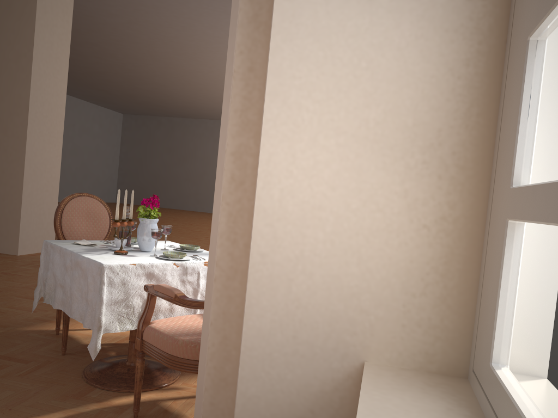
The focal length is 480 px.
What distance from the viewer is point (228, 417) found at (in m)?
0.98

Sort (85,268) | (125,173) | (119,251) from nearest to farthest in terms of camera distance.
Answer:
(85,268), (119,251), (125,173)

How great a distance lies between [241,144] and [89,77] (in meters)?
15.0

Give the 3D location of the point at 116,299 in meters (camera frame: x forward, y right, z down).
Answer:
(2.11, -0.71, 0.37)

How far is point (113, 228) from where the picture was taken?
10.3 meters

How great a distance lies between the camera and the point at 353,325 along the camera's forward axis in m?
0.74

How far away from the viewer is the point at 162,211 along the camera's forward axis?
714 inches

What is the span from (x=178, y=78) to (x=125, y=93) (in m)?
3.98

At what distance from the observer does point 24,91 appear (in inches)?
230

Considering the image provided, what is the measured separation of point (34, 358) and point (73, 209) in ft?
3.16

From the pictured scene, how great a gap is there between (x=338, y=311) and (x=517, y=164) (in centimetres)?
33

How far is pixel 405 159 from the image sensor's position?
72 centimetres

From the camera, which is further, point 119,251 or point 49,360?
point 49,360

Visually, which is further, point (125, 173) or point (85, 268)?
point (125, 173)

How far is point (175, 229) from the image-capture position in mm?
11341

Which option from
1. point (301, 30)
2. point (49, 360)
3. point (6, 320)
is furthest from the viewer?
point (6, 320)

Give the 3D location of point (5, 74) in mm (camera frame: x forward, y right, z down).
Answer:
(5902, -3344, -1712)

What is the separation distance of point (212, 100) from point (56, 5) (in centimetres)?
1019

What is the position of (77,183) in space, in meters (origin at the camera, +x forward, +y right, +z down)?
(19.08, -7.95, -1.23)

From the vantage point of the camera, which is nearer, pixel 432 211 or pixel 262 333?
pixel 432 211

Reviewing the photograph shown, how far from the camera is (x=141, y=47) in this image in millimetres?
10635

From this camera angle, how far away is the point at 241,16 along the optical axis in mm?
964

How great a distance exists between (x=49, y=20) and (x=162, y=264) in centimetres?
515
